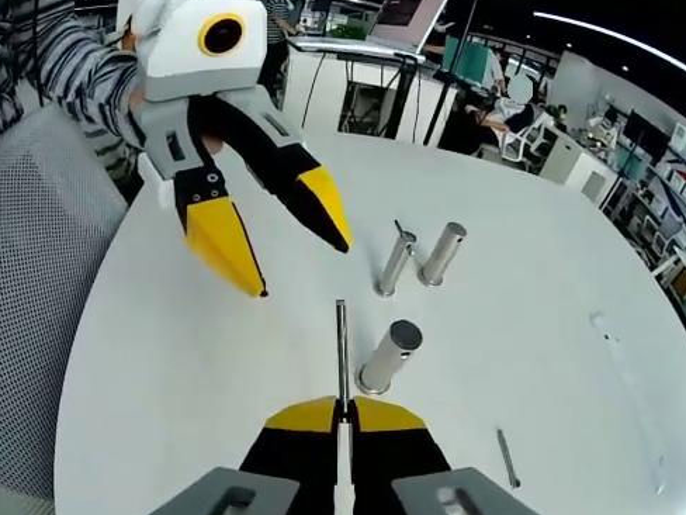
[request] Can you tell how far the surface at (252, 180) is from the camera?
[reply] 35.2 cm
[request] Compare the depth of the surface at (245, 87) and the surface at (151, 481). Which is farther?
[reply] the surface at (245, 87)
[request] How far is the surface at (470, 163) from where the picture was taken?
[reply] 57.2 cm
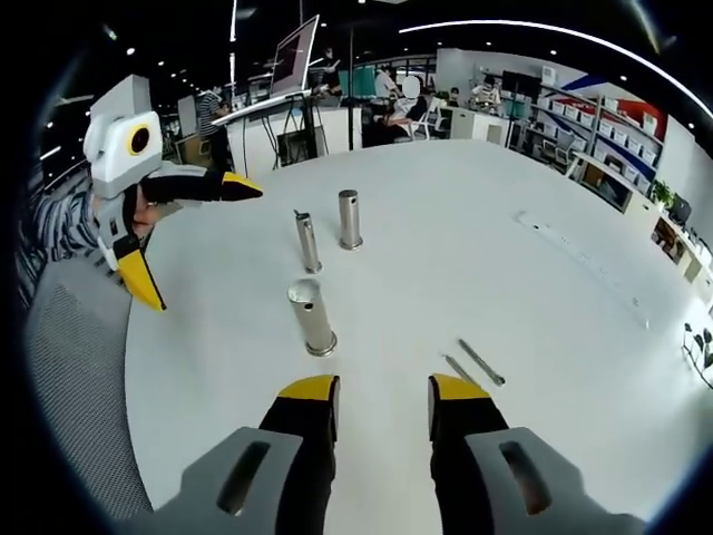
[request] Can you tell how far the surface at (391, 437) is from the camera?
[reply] 12.6 cm
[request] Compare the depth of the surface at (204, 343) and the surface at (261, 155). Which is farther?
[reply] the surface at (261, 155)
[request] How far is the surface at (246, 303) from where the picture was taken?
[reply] 20.7 cm
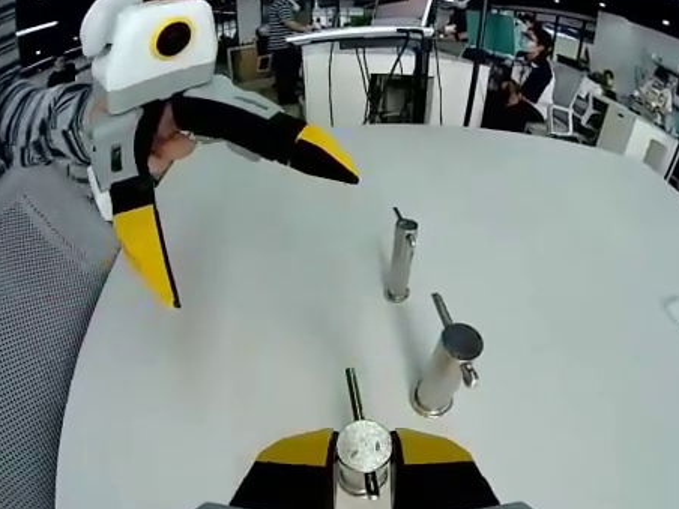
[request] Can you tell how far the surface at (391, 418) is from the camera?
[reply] 16.0 cm
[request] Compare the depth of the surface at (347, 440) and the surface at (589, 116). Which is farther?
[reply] the surface at (589, 116)
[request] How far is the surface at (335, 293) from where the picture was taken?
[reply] 23.3 cm
